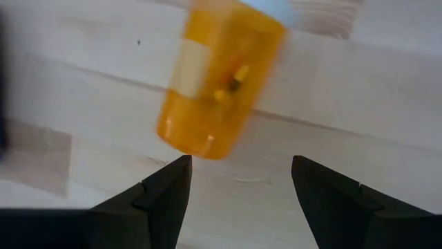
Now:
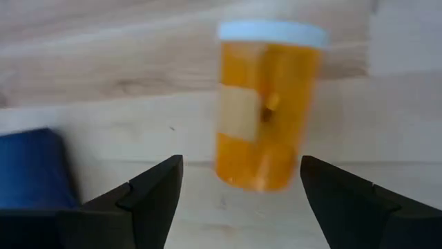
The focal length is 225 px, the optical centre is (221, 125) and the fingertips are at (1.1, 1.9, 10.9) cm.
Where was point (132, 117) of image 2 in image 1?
[94, 17]
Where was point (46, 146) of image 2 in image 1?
out of view
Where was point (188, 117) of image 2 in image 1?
[158, 34]
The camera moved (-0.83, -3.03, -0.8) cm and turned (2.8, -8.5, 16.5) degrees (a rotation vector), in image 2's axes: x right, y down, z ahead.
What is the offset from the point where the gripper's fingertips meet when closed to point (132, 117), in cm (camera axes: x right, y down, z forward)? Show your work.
In image 1: (94, 17)
Lens distortion: small
With the camera's turn undone = (94, 17) rotated by (-2.8, 8.5, -16.5) degrees = (115, 69)
Disparity in y = 69 - 117 = -48 px
Pixels from centre = 69 - 125 = -56 px
Depth = (focal length * move down - pixels from centre * move ahead) / disparity = (225 * (-3.03) - (-56) * (-0.8)) / (-48) = (-681.75 - 44.8) / (-48) = -726.55 / (-48) = 15.1 cm
Right of the camera = (x - centre x) * depth / focal length = (132 - 221) * 15.1 / 225 = -6.0 cm
Down from the camera = (y - centre y) * depth / focal length = (117 - 125) * 15.1 / 225 = -0.5 cm
From the fingertips = (right, down, depth) - fingertips = (-6.0, -0.5, 15.1) - (1.1, 1.9, 10.9) = (-7.1, -2.4, 4.2) cm
Between the fingers? no
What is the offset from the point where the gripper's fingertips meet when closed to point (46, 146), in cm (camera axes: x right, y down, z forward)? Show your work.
In image 1: out of view, so can't triangulate
Depth by eye ≈ 15.6 cm
Right of the camera ≈ -12.3 cm
Down from the camera ≈ 1.4 cm
From the fingertips = (right, down, depth) - fingertips = (-12.3, 1.4, 15.6) - (1.1, 1.9, 10.9) = (-13.4, -0.5, 4.7) cm
Between the fingers? no
